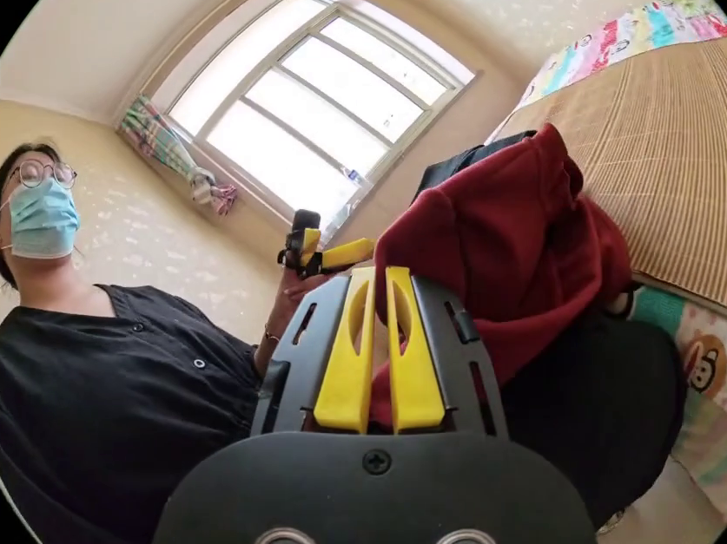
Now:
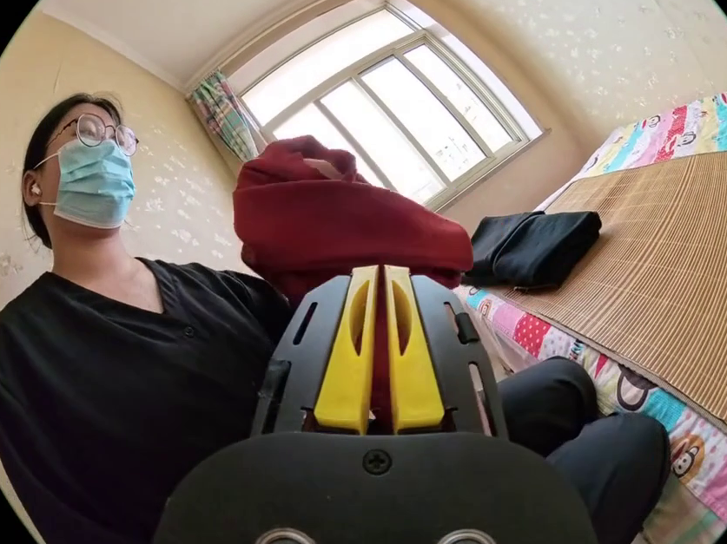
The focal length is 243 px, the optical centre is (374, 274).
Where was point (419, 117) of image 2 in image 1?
[347, 87]
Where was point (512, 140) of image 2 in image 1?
[447, 89]
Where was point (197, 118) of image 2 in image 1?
[130, 146]
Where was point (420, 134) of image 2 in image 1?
[352, 103]
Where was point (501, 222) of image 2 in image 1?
[445, 165]
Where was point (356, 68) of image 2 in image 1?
[275, 56]
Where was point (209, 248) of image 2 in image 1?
[163, 265]
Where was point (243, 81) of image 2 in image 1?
[167, 97]
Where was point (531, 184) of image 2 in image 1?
[473, 126]
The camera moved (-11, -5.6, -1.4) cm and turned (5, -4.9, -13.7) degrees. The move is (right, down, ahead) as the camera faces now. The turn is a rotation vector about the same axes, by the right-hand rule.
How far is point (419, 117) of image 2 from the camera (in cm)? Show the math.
In image 1: (347, 87)
Lens distortion: too large to triangulate
Estimated depth ≈ 194.8 cm
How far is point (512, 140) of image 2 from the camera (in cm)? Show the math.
In image 1: (447, 89)
Lens distortion: too large to triangulate
Estimated depth ≈ 190.2 cm
